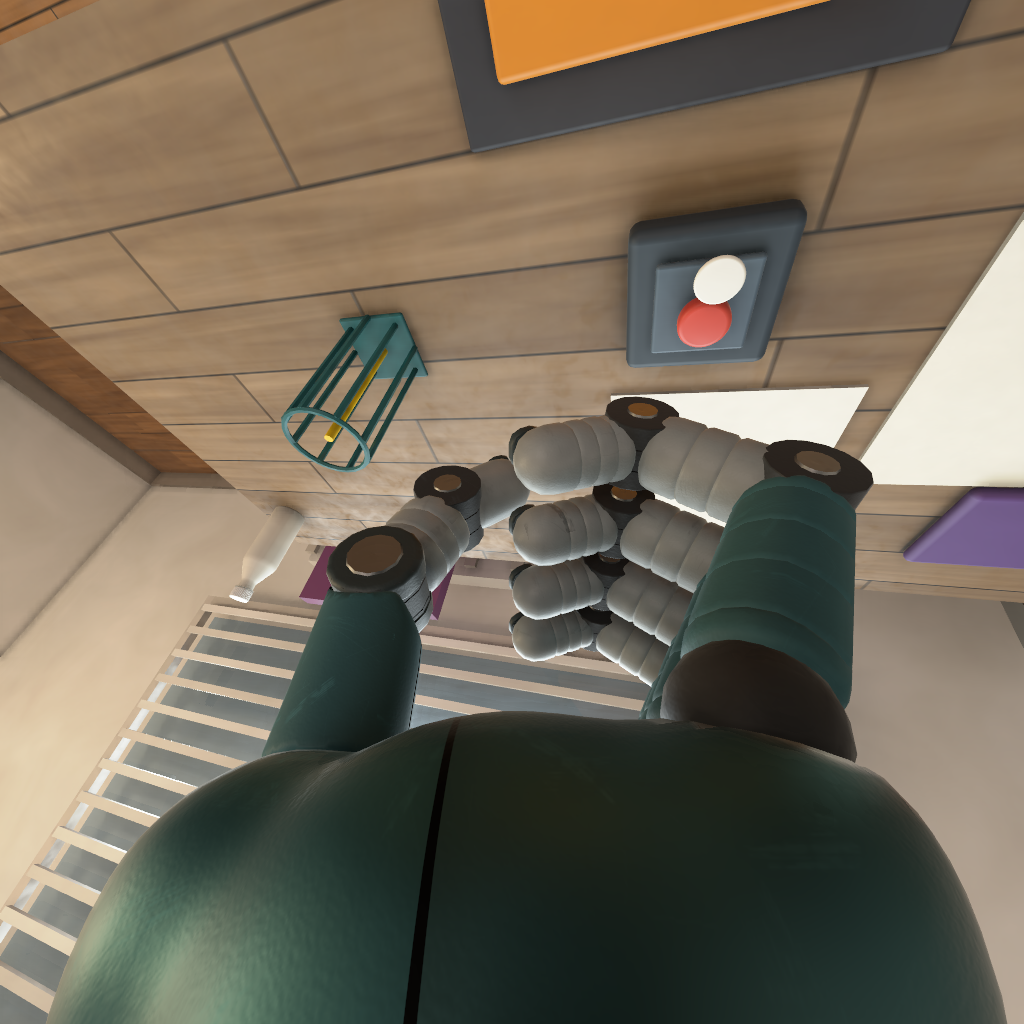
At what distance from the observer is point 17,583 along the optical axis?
1.882 meters

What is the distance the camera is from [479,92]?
0.254 metres

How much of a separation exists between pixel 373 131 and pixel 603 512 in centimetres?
34.4

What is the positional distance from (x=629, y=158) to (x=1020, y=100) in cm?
20.1

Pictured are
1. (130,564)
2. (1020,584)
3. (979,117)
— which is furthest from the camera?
(130,564)

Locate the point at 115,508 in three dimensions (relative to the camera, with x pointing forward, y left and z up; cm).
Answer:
(222.6, 214.8, 1.9)

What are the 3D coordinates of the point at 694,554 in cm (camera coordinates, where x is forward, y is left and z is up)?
(9.3, -4.1, -1.0)

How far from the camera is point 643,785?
3.2 centimetres

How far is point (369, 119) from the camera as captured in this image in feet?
0.924

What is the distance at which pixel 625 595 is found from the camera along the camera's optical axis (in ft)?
0.374

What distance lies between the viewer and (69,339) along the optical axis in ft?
1.715

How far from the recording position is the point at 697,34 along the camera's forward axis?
0.211 m

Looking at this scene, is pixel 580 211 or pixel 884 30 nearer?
pixel 884 30

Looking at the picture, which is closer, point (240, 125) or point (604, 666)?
point (240, 125)

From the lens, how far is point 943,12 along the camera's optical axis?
0.198m

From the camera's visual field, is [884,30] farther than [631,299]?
No

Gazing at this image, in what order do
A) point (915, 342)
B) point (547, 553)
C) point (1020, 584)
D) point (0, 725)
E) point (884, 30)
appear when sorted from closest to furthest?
1. point (547, 553)
2. point (884, 30)
3. point (915, 342)
4. point (1020, 584)
5. point (0, 725)

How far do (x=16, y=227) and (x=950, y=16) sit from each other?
733 mm

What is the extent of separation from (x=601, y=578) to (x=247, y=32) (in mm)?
400

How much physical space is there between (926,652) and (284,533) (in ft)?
5.439

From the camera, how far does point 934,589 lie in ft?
1.911

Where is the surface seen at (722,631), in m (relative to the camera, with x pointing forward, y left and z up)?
(0.050, -0.026, -0.015)

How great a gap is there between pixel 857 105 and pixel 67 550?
304.2 centimetres
